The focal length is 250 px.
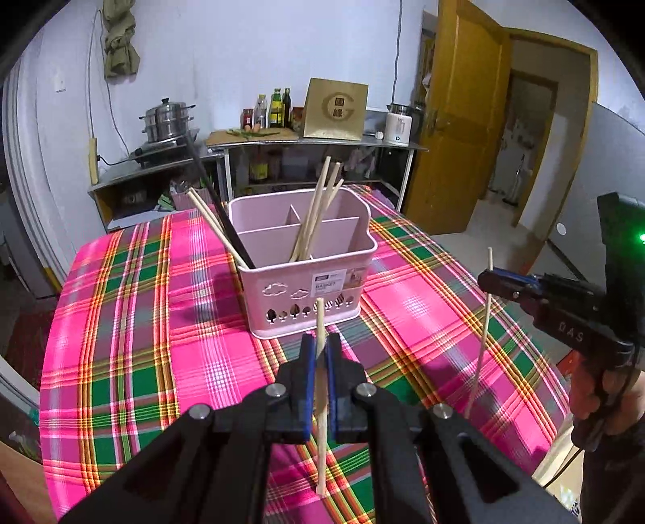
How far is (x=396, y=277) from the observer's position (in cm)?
38.7

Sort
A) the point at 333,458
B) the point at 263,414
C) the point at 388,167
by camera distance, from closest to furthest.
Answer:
the point at 263,414
the point at 333,458
the point at 388,167

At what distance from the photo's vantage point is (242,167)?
131.7 cm

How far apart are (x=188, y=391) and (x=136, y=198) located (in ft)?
4.133

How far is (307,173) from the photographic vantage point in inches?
58.00

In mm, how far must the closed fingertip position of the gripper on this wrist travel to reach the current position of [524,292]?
149

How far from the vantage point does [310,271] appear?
0.799 feet

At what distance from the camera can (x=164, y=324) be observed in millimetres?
284

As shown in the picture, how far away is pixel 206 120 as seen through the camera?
3.803 feet

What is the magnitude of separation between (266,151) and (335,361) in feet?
4.852

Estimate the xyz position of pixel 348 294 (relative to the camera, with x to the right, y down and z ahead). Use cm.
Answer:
(3.5, 2.0, 29.3)

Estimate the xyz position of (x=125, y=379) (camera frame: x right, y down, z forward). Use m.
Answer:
(-0.238, 0.125, 0.215)

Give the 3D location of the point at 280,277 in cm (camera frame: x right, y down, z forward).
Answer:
(-3.7, 0.1, 23.6)

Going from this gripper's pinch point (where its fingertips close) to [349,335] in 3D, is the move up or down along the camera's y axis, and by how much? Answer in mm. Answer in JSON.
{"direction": "down", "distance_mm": 38}

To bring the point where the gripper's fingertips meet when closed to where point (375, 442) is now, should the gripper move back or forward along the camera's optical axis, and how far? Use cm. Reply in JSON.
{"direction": "back", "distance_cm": 7.4}

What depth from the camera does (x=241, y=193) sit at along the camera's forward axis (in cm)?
142.7

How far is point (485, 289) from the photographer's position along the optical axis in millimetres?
173

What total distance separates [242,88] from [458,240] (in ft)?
6.516

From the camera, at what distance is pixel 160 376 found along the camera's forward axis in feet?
0.756

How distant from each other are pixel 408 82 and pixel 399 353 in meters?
1.872

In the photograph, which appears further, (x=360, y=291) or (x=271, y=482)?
(x=360, y=291)

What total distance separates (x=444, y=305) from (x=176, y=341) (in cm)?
38.3

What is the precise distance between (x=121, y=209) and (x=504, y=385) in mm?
1607

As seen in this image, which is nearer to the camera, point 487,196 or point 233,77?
point 233,77

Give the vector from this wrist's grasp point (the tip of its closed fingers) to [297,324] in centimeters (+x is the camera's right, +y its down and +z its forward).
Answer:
(-2.6, 2.3, 16.6)

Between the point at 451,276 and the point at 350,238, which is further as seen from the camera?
the point at 451,276

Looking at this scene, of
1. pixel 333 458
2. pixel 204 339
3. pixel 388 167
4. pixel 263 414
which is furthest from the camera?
pixel 388 167
